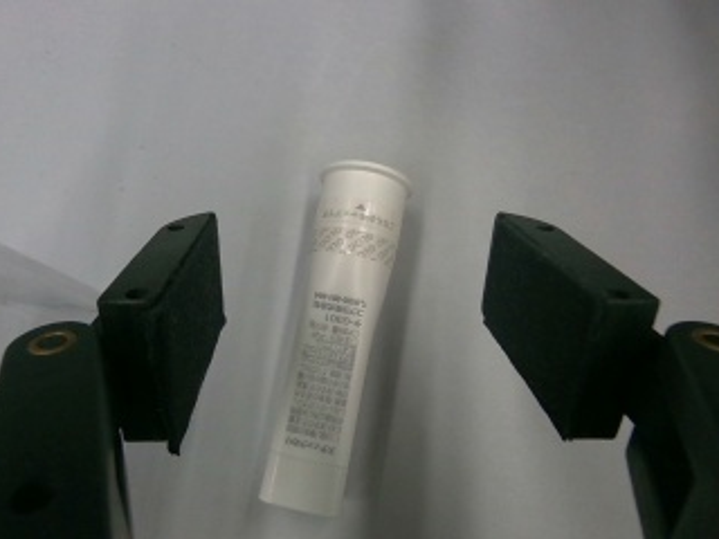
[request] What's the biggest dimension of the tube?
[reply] 8.8 centimeters
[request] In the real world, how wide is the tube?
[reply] 1.9 centimeters
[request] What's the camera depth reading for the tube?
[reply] 12.2 centimeters
